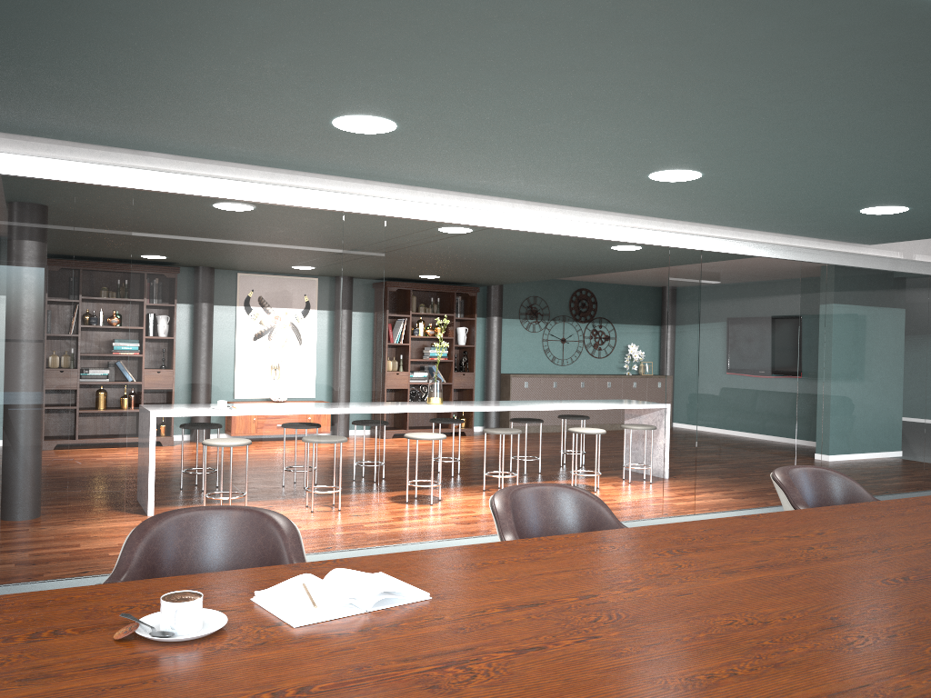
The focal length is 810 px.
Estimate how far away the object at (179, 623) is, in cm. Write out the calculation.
Opposite edges: (135, 631), (228, 619)
Physical span ≈ 15.4 cm
Apparent span = √((228 − 135)² + (631 − 619)²) = 94 px
Distance from the camera = focal length × physical span / apparent span = 810 × 15.4 / 94 = 132.7 cm
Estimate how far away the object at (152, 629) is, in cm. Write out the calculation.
Opposite edges: (120, 615), (174, 636)
Physical span ≈ 9.4 cm
Apparent span = √((174 − 120)² + (636 − 615)²) = 58 px
Distance from the camera = focal length × physical span / apparent span = 810 × 9.4 / 58 = 131.3 cm
